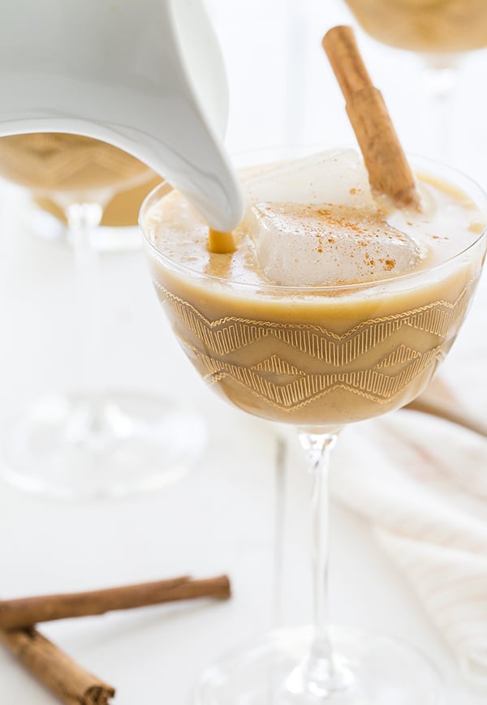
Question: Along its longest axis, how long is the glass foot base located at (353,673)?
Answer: 0.071 m

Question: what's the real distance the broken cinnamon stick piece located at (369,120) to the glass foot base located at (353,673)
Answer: 0.173 m

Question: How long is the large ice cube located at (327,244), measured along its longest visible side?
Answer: 0.045 m

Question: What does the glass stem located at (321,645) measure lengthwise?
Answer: 0.078 m

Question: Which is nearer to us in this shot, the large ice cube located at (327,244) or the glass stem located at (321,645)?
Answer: the large ice cube

